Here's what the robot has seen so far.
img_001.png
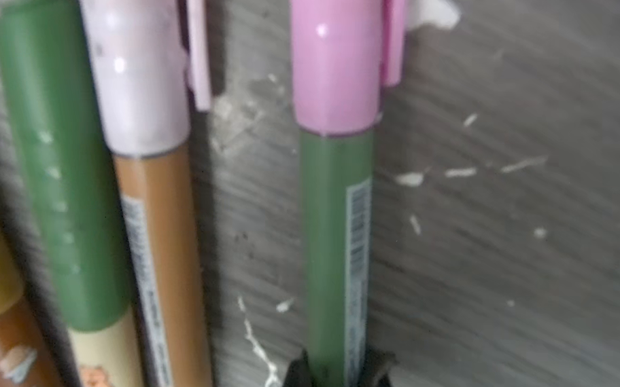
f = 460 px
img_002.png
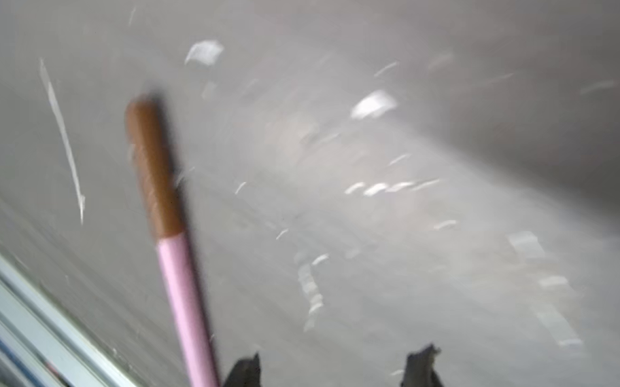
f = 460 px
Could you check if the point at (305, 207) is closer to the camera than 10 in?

yes

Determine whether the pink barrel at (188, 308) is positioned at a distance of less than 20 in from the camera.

yes

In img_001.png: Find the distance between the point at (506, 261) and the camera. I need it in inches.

Seen from the camera, the point at (506, 261) lies at a depth of 3.5 in.

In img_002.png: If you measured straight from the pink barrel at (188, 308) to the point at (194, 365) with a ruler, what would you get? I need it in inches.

In the real scene, the pink barrel at (188, 308) and the point at (194, 365) are separated by 1.1 in, point to point.

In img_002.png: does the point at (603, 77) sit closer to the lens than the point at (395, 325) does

yes

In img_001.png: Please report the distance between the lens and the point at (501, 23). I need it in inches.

The point at (501, 23) lies at roughly 2.7 in from the camera.

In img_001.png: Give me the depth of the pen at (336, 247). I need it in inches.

The range from the camera to the pen at (336, 247) is 3.1 in.

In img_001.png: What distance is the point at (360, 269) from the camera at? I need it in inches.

The camera sees the point at (360, 269) at a depth of 3.2 in.

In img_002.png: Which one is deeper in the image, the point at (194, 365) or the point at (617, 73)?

When the point at (617, 73) and the point at (194, 365) are compared by camera distance, the farther is the point at (194, 365).

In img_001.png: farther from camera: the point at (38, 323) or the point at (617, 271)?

Of the pair the point at (38, 323) and the point at (617, 271), the one farther out is the point at (38, 323).

